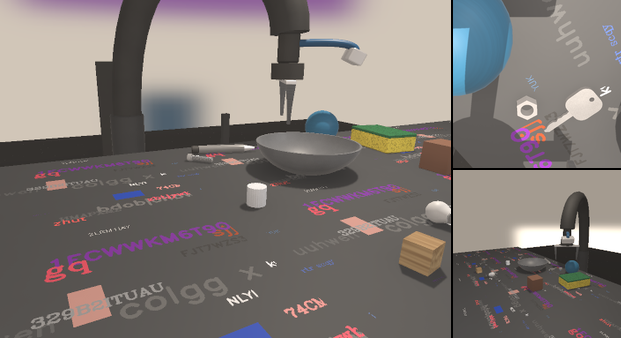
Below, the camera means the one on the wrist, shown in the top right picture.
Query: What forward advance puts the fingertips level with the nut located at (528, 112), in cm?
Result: 4.7 centimeters.
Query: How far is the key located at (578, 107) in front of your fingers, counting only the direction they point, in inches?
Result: 1.8 inches.
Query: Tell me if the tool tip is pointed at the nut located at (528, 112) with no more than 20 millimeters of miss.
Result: No.
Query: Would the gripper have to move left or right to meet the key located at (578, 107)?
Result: Right.
